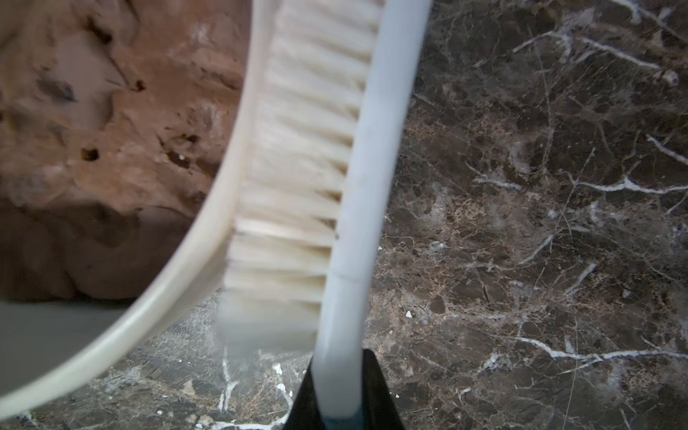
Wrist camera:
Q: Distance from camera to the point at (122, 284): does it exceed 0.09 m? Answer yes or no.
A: Yes
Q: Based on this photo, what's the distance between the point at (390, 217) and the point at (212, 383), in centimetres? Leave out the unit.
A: 23.1
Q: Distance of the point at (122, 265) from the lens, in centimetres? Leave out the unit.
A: 11.7
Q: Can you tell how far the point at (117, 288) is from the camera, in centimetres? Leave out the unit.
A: 11.7
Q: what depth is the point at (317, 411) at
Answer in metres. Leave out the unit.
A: 0.066
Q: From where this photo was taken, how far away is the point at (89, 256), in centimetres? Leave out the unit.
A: 11.6
